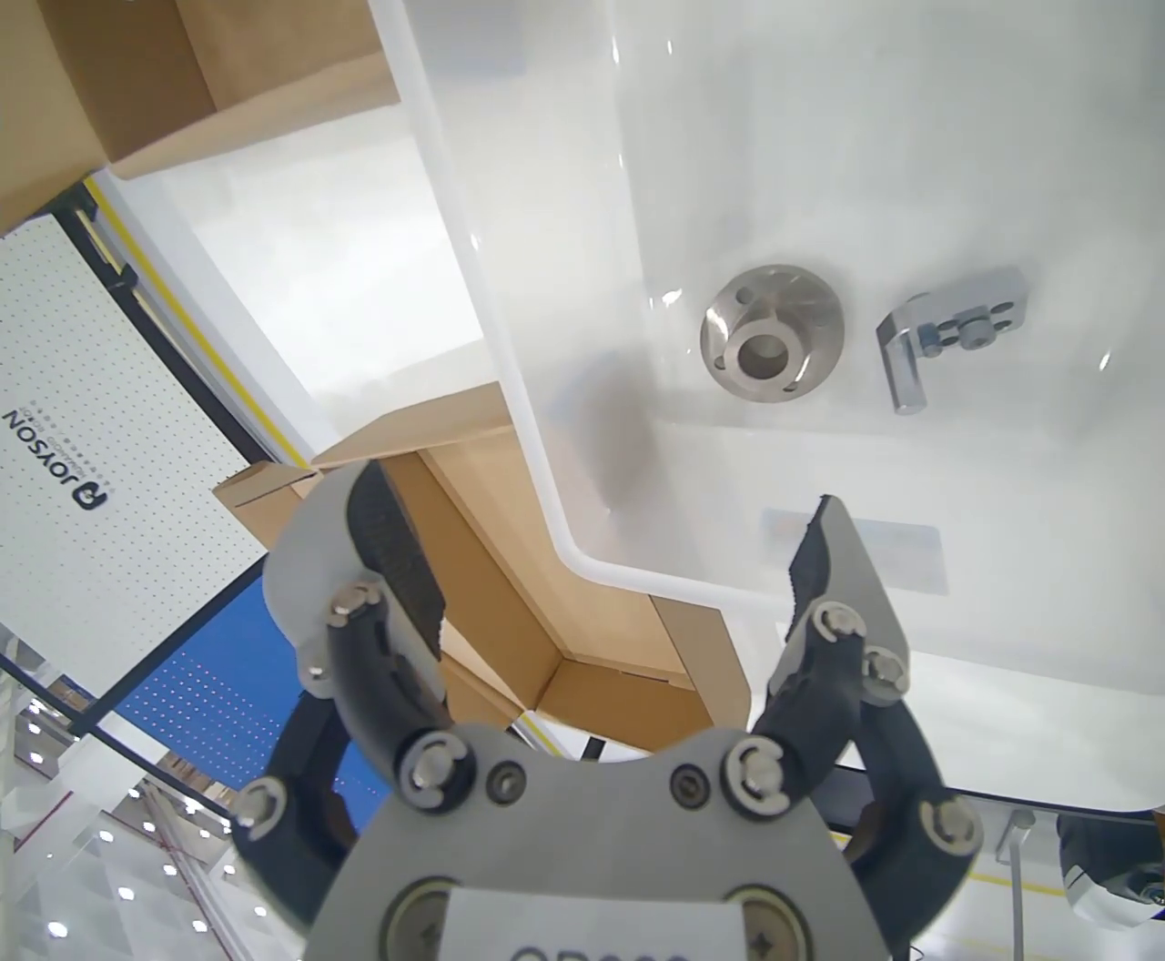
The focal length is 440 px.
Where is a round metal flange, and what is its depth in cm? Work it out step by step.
Position in the image: (770, 331)
Endpoints: (701, 333), (844, 333)
Span in the image = 844 - 701 = 143 px
Real span ≈ 5.3 cm
Distance = focal length · real span / span in the image = 440 · 5.3 / 143 = 16.3 cm
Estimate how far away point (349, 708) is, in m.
0.071
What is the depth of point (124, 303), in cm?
145.1
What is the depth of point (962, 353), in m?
0.152
